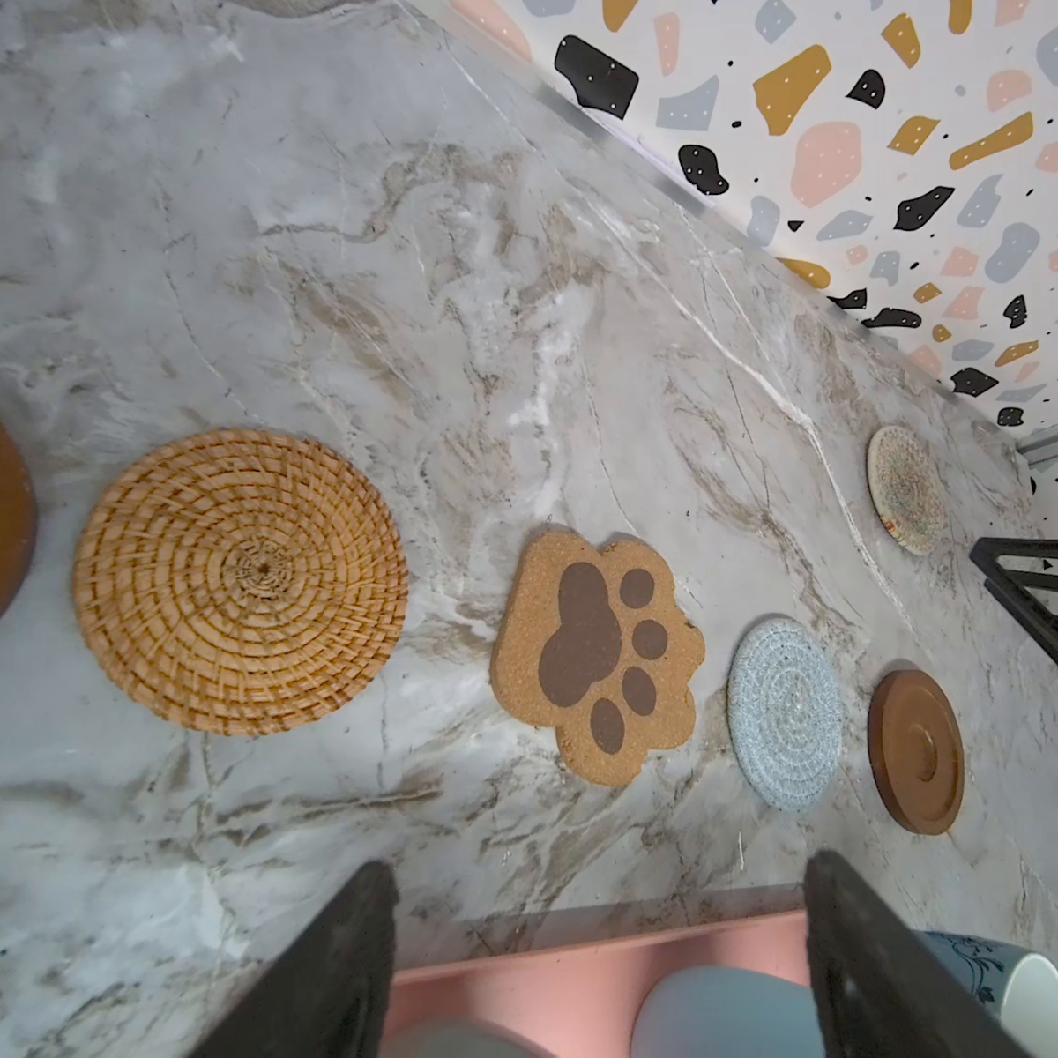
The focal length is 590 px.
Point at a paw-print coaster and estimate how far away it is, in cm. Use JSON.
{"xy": [599, 648], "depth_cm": 29.7}
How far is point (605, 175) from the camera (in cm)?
38.1
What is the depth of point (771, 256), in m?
0.504
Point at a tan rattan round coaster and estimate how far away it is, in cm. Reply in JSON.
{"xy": [241, 570], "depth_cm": 21.7}
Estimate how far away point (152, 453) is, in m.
0.210
